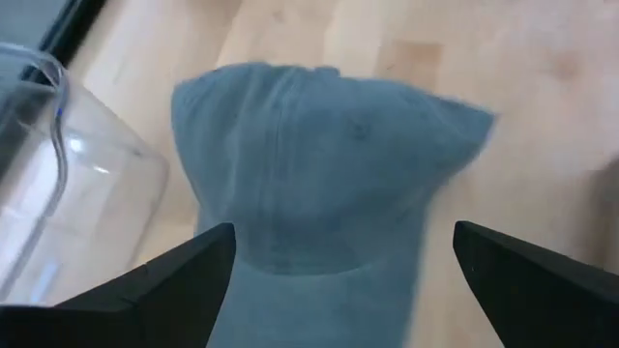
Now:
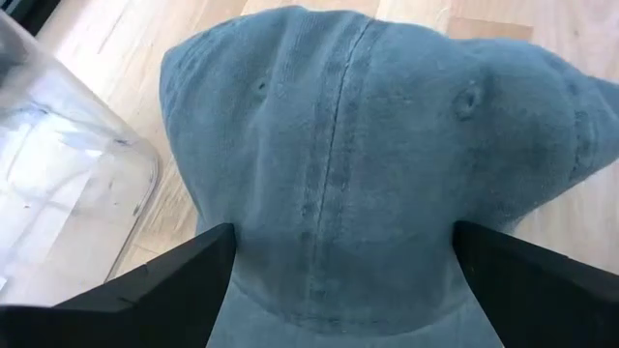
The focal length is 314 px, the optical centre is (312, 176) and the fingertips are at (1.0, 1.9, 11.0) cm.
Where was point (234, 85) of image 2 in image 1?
[219, 114]
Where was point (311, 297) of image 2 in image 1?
[270, 251]
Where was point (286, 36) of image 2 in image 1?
[252, 83]
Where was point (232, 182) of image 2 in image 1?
[217, 179]
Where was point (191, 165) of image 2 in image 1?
[192, 167]
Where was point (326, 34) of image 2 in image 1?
[275, 83]
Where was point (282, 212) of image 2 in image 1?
[247, 197]
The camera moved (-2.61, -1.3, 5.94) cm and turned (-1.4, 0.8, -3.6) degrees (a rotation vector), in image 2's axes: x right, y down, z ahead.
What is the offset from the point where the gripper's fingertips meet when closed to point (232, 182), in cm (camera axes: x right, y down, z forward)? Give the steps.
In image 1: (217, 179)
Lens distortion: small
Without the rotation = (217, 179) rotated by (1.4, -0.8, 3.6) degrees = (212, 165)
Parallax in x = 212 - 232 = -20 px
Pixels from centre = 212 - 312 = -100 px
Depth = (focal length · move right - pixels from centre · move ahead) / parallax = (314 · (-2.61) - (-100) · 5.94) / (-20) = (-819.54 - (-594)) / (-20) = -225.54 / (-20) = 11.3 cm
Right of the camera = (x - centre x) · depth / focal length = (232 - 312) · 11.3 / 314 = -2.9 cm
Down from the camera = (y - centre y) · depth / focal length = (182 - 176) · 11.3 / 314 = 0.2 cm
Offset = (right, down, depth) - fingertips = (-2.9, 0.2, 11.3) - (1.0, 1.9, 11.0) = (-3.9, -1.7, 0.3) cm
Between the fingers? maybe
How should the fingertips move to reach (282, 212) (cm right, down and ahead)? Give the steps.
In image 1: (247, 197)
Lens distortion: small
Without the rotation = (247, 197) rotated by (1.4, -0.8, 3.6) degrees = (242, 185)
Parallax in x = 242 - 282 = -40 px
Pixels from centre = 242 - 312 = -70 px
Depth = (focal length · move right - pixels from centre · move ahead) / parallax = (314 · (-2.61) - (-70) · 5.94) / (-40) = (-819.54 - (-415.8)) / (-40) = -403.74 / (-40) = 10.1 cm
Right of the camera = (x - centre x) · depth / focal length = (282 - 312) · 10.1 / 314 = -1.0 cm
Down from the camera = (y - centre y) · depth / focal length = (212 - 176) · 10.1 / 314 = 1.2 cm
Offset = (right, down, depth) - fingertips = (-1.0, 1.2, 10.1) - (1.0, 1.9, 11.0) = (-2.0, -0.7, -0.9) cm
Between the fingers? maybe
